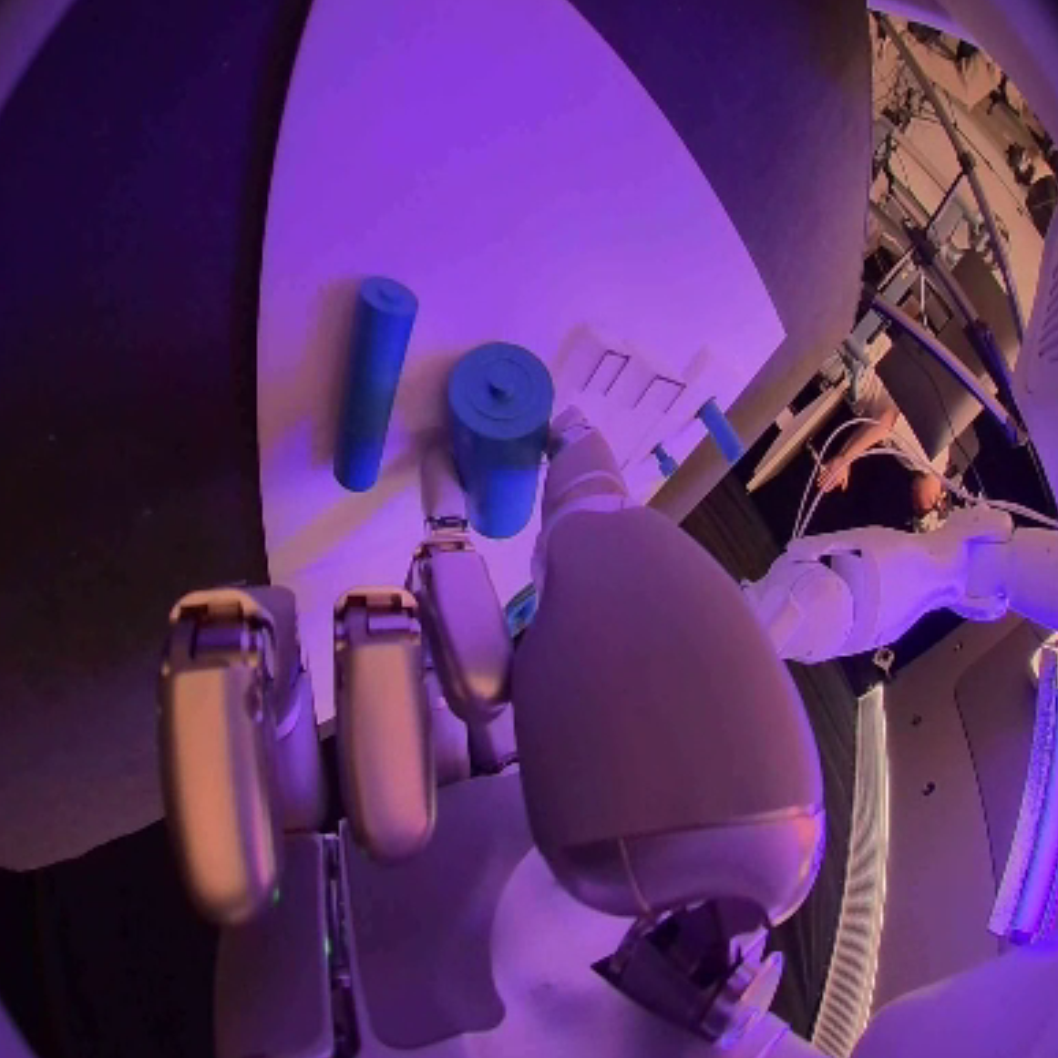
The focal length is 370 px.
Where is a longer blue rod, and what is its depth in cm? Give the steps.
Position in the image: (373, 381)
Edges: (354, 491), (390, 281)
Span in pixels = √((390 - 354)² + (491 - 281)²) = 213 px
Actual span ≈ 4.8 cm
Distance from the camera = focal length × actual span / span in pixels = 370 × 4.8 / 213 = 8.3 cm
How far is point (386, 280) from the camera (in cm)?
7.3
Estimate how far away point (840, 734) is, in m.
1.81
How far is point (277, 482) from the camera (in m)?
0.10
